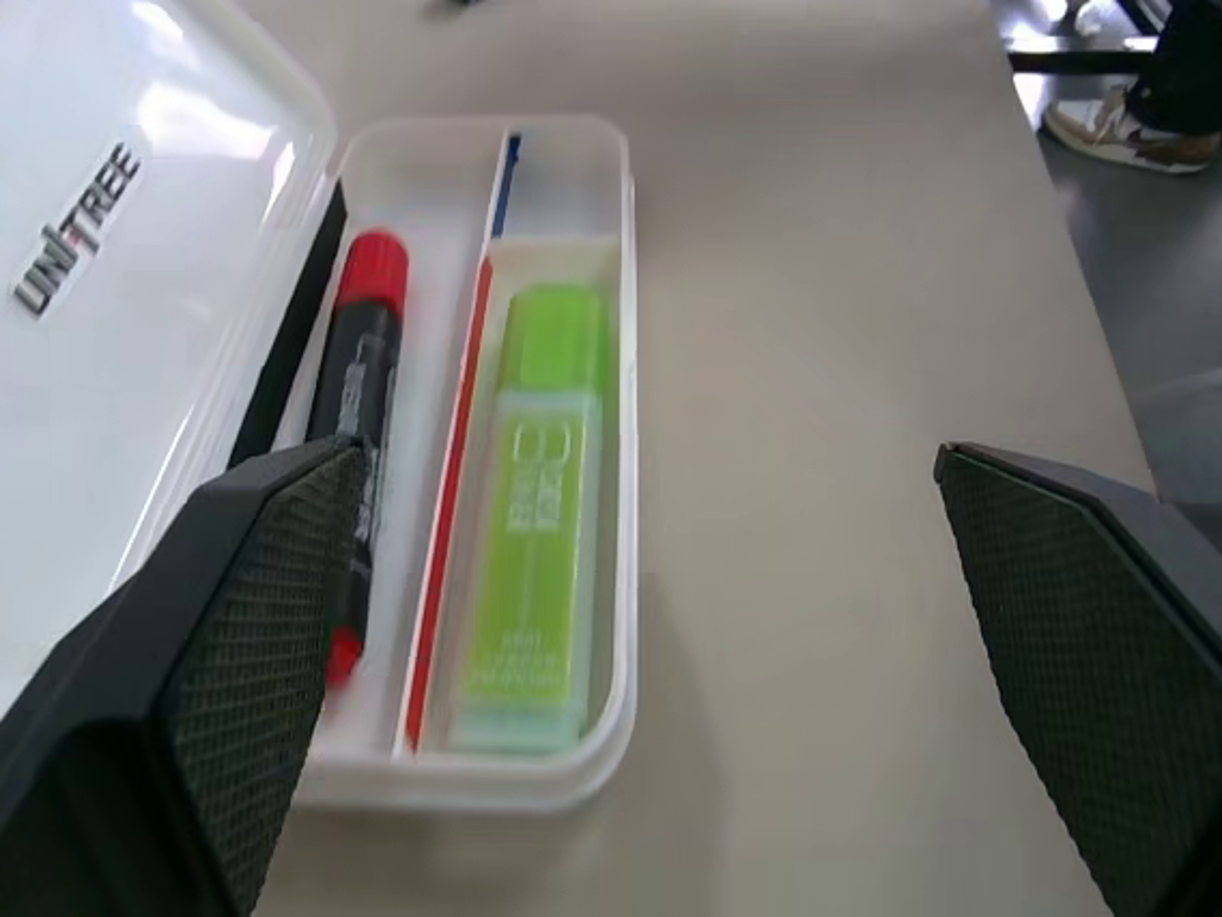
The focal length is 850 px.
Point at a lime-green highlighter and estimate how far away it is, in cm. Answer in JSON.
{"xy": [526, 657], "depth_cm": 15.5}
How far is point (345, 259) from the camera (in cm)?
22.7
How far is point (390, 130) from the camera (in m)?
0.253
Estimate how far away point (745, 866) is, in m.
0.136
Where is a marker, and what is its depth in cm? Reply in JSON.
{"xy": [353, 394], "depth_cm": 19.5}
